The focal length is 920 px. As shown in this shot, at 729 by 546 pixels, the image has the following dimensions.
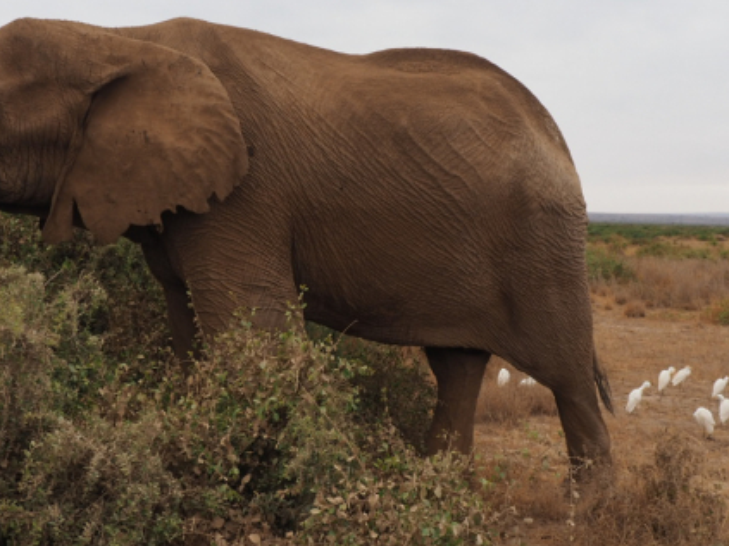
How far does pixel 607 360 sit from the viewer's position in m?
13.2

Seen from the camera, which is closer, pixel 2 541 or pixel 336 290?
pixel 2 541

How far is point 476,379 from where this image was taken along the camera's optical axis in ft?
21.3

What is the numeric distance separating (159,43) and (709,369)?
974cm

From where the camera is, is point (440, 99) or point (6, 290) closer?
point (6, 290)

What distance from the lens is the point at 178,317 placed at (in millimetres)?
6113

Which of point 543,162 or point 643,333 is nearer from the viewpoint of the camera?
point 543,162

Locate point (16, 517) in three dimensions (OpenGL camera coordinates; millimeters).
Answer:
(-1349, -945, -3622)

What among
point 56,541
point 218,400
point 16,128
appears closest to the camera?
point 56,541

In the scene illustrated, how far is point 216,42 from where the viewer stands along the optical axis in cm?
573

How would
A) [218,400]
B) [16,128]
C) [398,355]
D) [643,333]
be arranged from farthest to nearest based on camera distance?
[643,333], [398,355], [16,128], [218,400]

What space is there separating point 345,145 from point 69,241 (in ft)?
8.73

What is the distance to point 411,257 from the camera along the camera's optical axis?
5815 mm

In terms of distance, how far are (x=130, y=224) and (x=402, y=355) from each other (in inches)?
126

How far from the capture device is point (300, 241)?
5719 mm

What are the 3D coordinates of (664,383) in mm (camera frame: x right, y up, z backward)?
(3544, -1295, -10983)

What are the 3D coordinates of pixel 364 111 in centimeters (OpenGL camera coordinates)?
(0, 103, -579)

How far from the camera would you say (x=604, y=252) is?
31.0m

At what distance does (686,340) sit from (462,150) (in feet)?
35.1

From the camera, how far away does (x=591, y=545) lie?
18.3ft

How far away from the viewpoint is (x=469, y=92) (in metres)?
6.08

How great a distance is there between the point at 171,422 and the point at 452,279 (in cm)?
225

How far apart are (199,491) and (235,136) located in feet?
6.86
